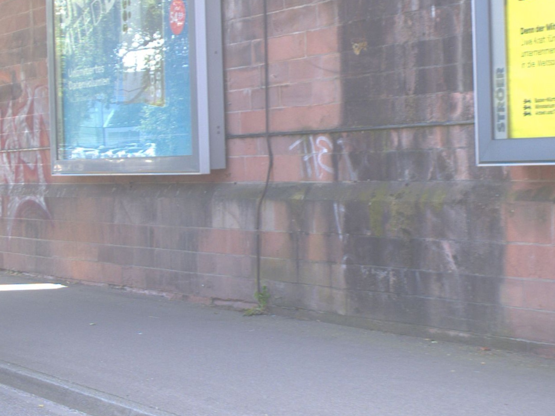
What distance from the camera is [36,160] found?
59.6ft

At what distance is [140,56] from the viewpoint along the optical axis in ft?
51.0

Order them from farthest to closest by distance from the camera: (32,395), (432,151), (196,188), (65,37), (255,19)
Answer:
(65,37) > (196,188) > (255,19) > (432,151) > (32,395)

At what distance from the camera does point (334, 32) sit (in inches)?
502

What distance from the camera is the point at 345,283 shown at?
1268 cm

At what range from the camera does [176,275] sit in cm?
1541

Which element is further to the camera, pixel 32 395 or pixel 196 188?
pixel 196 188

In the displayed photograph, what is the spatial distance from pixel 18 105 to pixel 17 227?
1526 mm

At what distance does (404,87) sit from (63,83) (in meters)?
6.44

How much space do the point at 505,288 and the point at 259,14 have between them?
4.27 m

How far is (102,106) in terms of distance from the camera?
16.5 meters

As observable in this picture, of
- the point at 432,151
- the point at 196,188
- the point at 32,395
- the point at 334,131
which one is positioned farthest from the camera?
the point at 196,188

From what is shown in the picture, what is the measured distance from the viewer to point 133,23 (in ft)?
51.7

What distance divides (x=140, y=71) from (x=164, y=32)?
0.70 metres

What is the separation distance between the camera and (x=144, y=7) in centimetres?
1546

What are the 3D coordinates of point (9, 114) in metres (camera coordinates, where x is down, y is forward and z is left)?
(-1.20, 19.79, 3.46)

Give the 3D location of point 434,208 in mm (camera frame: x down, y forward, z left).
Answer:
(6, 11602, -1181)

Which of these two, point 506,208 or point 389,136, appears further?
point 389,136

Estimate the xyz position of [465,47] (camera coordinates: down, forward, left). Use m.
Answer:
(-1.12, 10.79, -1.32)

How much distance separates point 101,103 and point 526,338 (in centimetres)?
714

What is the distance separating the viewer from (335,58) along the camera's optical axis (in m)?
12.7

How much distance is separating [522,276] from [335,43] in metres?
3.01

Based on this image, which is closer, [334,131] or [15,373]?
[15,373]
